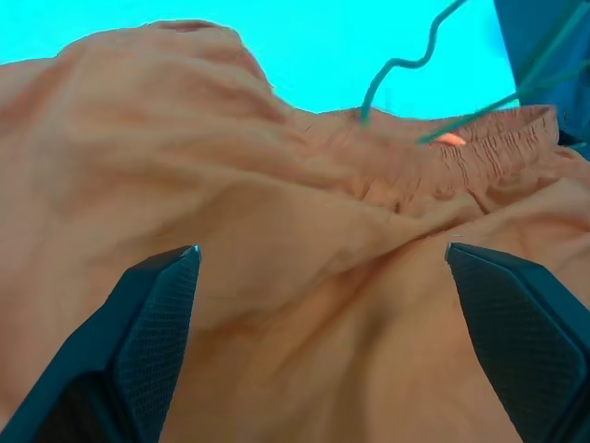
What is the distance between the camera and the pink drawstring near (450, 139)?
21.6 cm

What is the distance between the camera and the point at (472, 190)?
19.7 cm

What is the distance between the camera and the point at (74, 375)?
5.4 cm

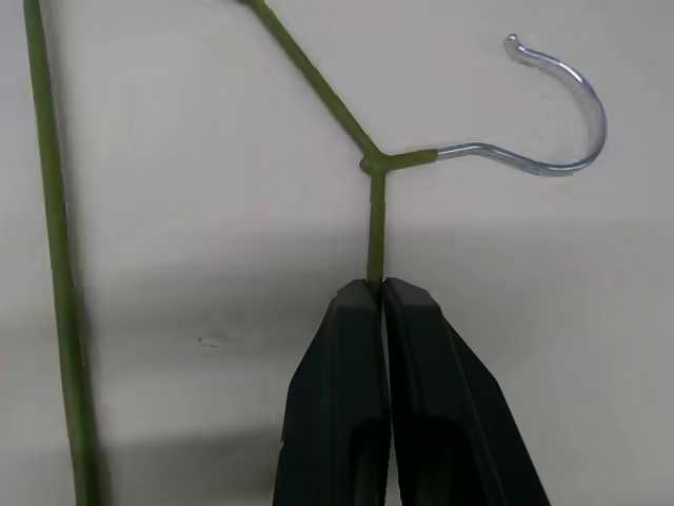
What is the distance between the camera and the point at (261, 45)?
11.5 cm

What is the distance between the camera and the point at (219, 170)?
10.4 cm

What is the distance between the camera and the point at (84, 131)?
10.0 cm

